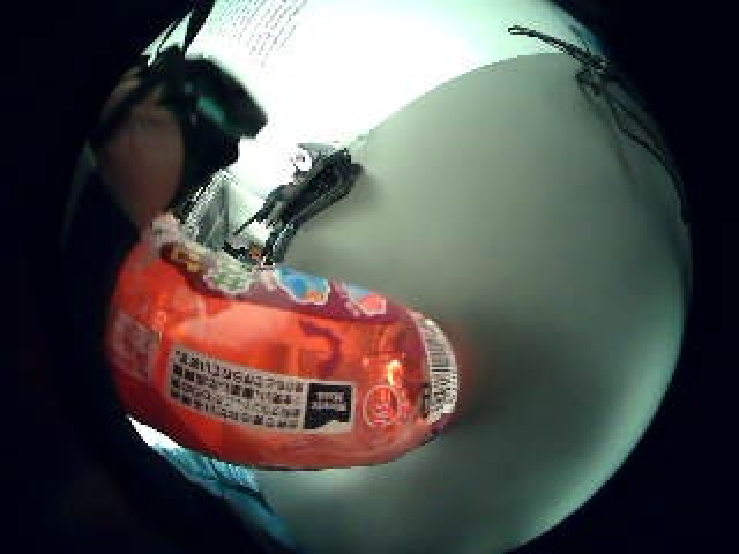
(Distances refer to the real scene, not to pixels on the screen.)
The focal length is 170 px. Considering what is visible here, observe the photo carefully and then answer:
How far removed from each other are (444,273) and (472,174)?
2.99 inches

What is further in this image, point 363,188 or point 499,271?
point 363,188

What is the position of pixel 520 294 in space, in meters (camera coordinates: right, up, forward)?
(0.068, -0.013, 0.066)

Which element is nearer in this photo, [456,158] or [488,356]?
[488,356]

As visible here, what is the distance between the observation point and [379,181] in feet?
0.63

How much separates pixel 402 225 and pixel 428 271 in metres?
0.05

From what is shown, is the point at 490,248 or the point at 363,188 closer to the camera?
the point at 490,248

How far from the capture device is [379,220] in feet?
0.54

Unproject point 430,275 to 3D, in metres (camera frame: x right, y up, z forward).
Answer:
(0.035, -0.006, 0.107)

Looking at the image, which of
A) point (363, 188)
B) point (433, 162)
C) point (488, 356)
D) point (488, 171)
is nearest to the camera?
point (488, 356)

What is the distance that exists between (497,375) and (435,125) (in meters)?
0.23

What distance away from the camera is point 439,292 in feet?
0.33

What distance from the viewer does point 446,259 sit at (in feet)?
0.33

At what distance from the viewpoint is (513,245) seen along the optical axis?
7.4cm

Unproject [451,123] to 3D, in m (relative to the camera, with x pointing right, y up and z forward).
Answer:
(0.080, 0.150, 0.138)

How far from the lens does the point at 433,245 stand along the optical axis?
0.368 ft

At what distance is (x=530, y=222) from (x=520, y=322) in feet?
0.17

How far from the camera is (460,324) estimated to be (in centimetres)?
8.5

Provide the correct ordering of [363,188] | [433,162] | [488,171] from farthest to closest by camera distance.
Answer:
[363,188]
[433,162]
[488,171]

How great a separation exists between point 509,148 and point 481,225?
67mm

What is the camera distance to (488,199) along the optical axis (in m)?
0.09

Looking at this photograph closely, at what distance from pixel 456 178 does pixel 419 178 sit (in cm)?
3.9

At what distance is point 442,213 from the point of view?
11.5cm
